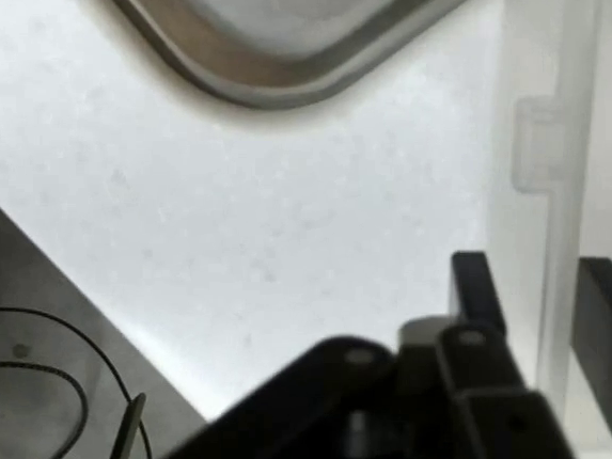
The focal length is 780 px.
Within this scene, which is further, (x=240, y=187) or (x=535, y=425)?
(x=240, y=187)

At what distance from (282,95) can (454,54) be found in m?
0.05

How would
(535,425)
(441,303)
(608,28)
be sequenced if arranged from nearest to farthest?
(535,425) < (608,28) < (441,303)

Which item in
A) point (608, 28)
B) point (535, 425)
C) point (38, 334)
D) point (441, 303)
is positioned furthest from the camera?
point (38, 334)

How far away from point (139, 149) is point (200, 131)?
1.7 centimetres

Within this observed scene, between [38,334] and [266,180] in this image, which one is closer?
[266,180]

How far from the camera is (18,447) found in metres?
1.27

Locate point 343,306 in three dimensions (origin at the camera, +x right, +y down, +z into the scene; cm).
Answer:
(1.1, 2.3, 23.3)

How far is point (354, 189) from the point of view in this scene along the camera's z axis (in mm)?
222

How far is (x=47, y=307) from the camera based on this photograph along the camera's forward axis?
119.7 cm

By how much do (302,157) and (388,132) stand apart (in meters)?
0.03

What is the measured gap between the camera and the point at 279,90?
0.721 feet

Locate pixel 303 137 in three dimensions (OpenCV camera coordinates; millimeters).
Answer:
(0, -26, 218)

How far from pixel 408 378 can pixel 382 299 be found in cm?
10.9

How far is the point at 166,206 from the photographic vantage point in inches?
8.76

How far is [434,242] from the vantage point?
22.7cm

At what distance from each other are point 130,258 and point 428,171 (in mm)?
87

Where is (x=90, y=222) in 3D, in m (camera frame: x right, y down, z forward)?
(-0.058, -0.002, 0.224)

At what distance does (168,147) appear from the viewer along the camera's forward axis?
218mm

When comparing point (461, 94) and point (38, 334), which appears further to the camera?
point (38, 334)

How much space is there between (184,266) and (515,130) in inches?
4.01

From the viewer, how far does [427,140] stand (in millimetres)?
219

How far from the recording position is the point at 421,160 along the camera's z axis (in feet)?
0.72
